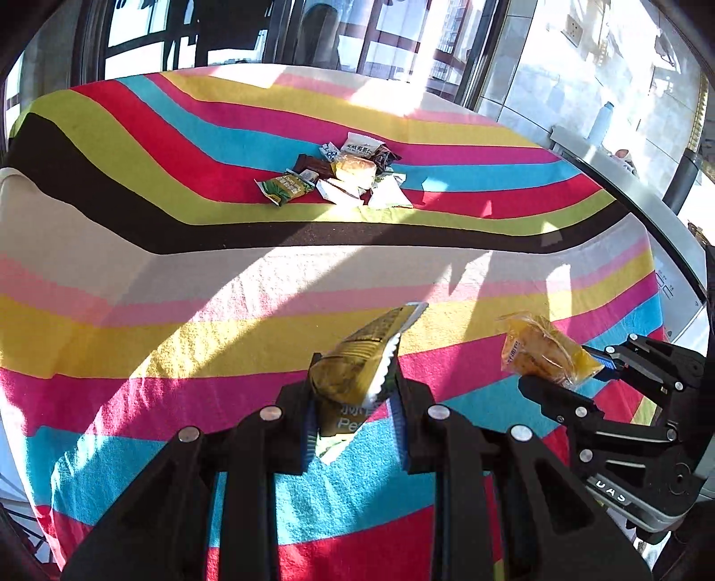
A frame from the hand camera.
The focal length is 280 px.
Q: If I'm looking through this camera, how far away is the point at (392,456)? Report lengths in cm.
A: Approximately 14.3 cm.
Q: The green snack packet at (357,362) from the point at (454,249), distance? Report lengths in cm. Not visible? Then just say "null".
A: Around 26.8 cm.
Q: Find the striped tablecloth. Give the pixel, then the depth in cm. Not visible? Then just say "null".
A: (178,313), 17.6 cm
